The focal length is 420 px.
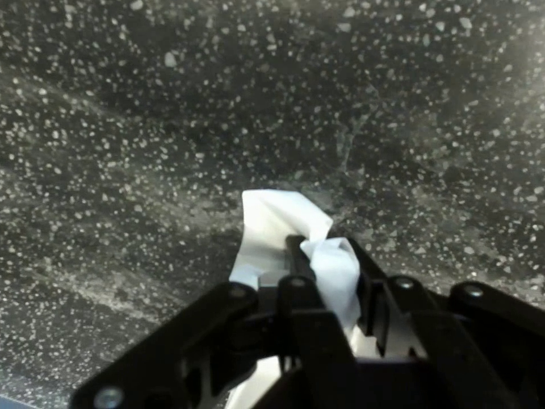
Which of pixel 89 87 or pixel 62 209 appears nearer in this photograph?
pixel 89 87

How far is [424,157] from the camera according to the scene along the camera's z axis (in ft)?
0.513

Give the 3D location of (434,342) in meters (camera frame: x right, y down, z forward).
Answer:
(0.037, 0.032, 0.098)

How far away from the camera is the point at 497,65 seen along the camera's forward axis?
0.141 metres

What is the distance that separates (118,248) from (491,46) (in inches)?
6.43

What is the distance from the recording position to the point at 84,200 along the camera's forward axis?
0.175 metres

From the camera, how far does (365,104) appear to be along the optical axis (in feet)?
0.489

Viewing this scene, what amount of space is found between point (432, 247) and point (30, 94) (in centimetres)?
17.0

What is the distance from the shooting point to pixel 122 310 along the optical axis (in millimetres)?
201

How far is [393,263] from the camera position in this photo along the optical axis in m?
0.178

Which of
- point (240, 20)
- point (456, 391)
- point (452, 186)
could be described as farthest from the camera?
point (452, 186)

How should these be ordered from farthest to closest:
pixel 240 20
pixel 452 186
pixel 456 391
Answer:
pixel 452 186, pixel 240 20, pixel 456 391

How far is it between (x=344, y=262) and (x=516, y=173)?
0.071 meters

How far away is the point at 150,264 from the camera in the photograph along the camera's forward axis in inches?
7.38

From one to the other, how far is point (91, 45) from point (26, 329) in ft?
0.506

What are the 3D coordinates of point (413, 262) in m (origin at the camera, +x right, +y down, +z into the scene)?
(0.058, 0.024, 0.177)

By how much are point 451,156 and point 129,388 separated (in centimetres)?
13.1

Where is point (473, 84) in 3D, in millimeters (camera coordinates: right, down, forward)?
(67, -40, 144)

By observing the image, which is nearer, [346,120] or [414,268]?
[346,120]

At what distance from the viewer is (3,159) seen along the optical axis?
0.169m

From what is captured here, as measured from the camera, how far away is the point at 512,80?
14.3cm

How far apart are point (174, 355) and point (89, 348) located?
0.493 ft

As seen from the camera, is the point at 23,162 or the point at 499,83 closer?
the point at 499,83
